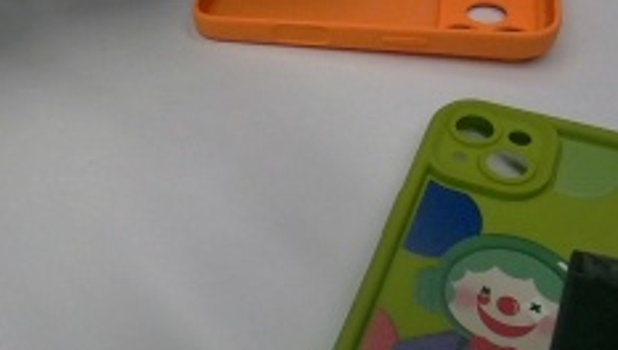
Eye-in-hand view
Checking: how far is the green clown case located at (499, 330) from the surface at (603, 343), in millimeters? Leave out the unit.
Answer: 76
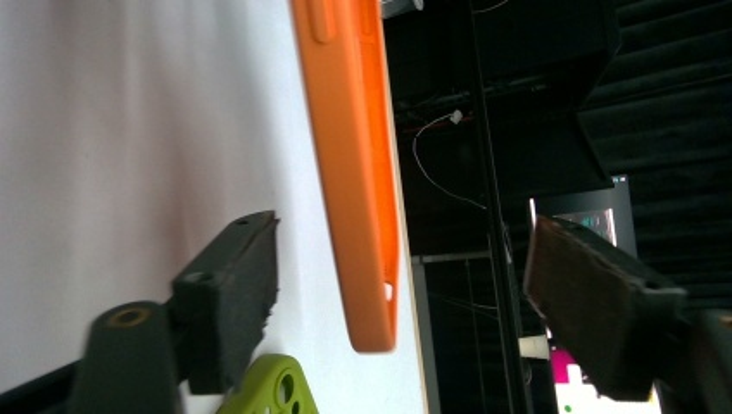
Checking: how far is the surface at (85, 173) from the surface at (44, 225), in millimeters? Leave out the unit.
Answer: 20
